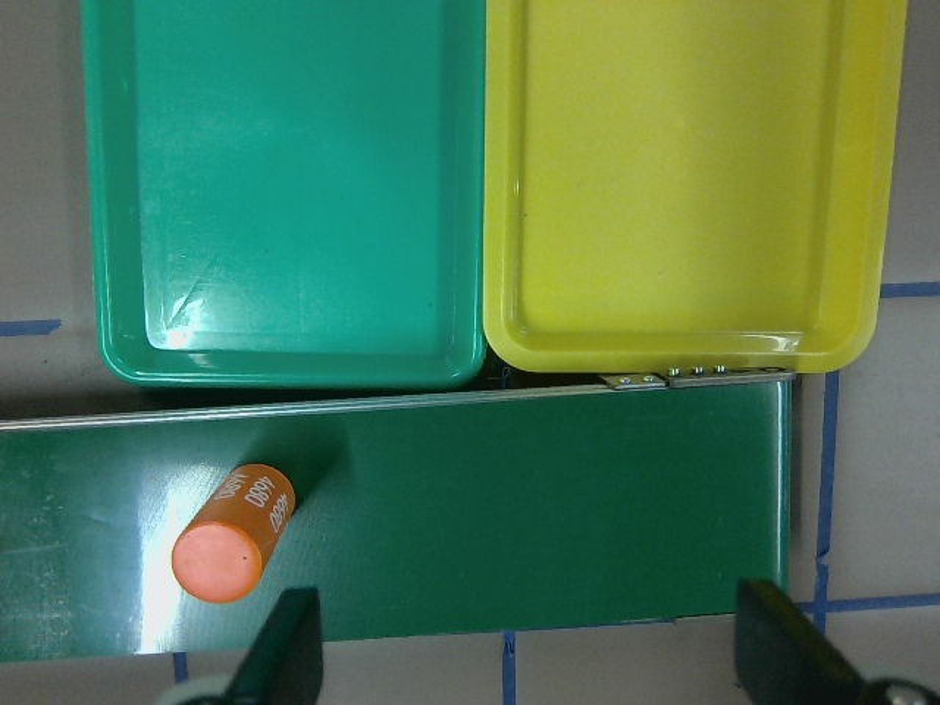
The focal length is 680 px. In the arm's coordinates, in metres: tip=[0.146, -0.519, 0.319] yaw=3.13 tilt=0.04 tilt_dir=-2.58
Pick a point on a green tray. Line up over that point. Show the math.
Green tray: at (285, 147)
Spot straight below the gripper: (479, 411)
Error right in the image ≈ -0.122 m
Error up in the image ≈ 0.170 m
Image right, in the arm's axes = (cos(yaw), sin(yaw)) = (cos(3.13), sin(3.13)) = (-1.000, 0.012)
Image up, in the arm's axes = (-sin(yaw), cos(yaw)) = (-0.012, -1.000)
Move = error right * image right + error up * image up = -0.122 * (-1.000, 0.012) + 0.170 * (-0.012, -1.000) = (0.120, -0.171) m
Target = tip + move = (0.146, -0.519) + (0.120, -0.171) = (0.266, -0.690) m
Distance to move = sqrt(0.120^2 + (-0.171)^2) = 0.209 m
Lined up before moving (within 0.02 m)? 0.209 >= 0.02, so no
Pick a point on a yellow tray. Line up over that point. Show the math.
Yellow tray: at (691, 150)
Spot straight below the gripper: (479, 411)
Error right in the image ≈ 0.150 m
Error up in the image ≈ 0.164 m
Image right, in the arm's axes = (cos(yaw), sin(yaw)) = (cos(3.13), sin(3.13)) = (-1.000, 0.012)
Image up, in the arm's axes = (-sin(yaw), cos(yaw)) = (-0.012, -1.000)
Move = error right * image right + error up * image up = 0.150 * (-1.000, 0.012) + 0.164 * (-0.012, -1.000) = (-0.152, -0.162) m
Target = tip + move = (0.146, -0.519) + (-0.152, -0.162) = (-0.006, -0.681) m
Distance to move = sqrt((-0.152)^2 + (-0.162)^2) = 0.222 m
Lined up before moving (within 0.02 m)? 0.222 >= 0.02, so no
